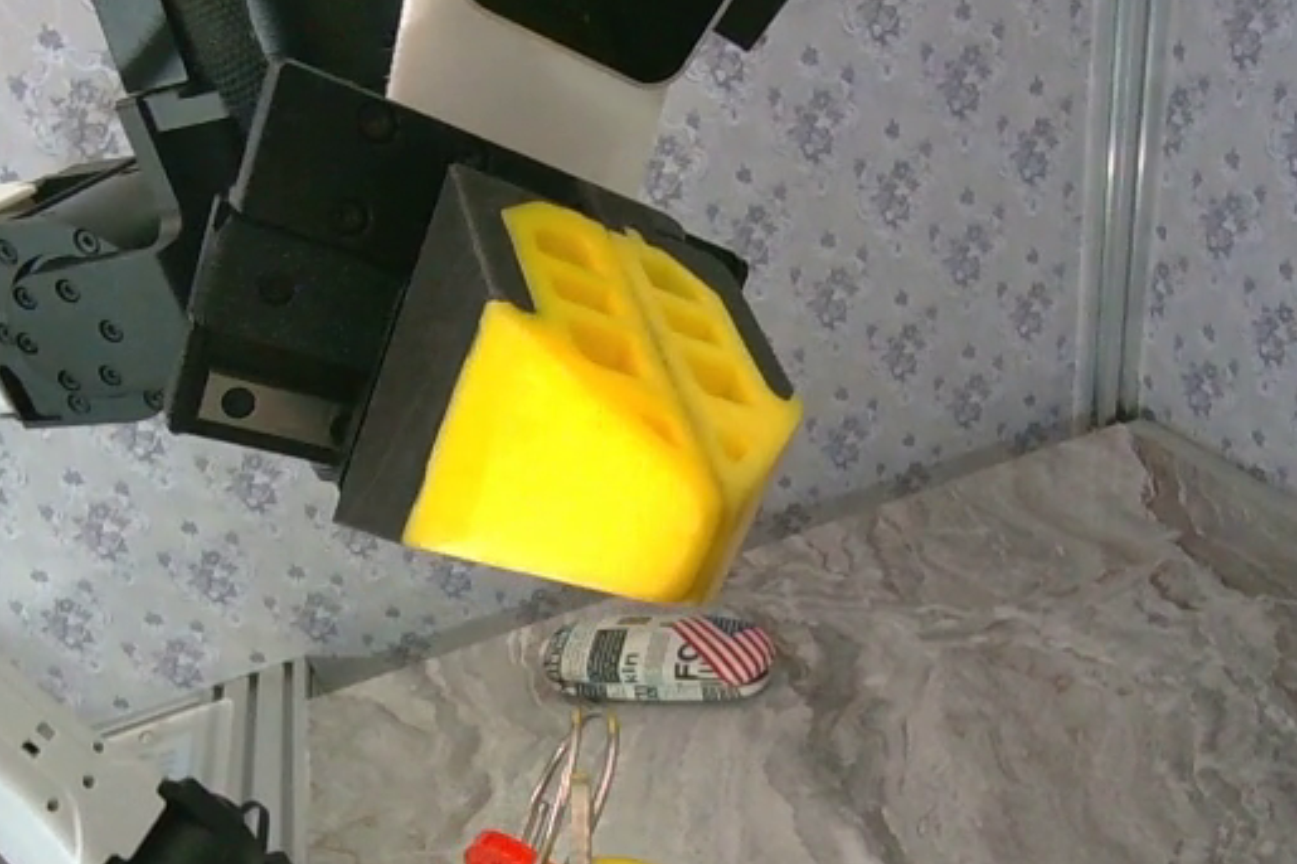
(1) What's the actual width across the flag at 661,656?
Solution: It measures about 5.9 cm.
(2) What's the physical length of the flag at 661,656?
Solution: Maybe 15.9 cm.
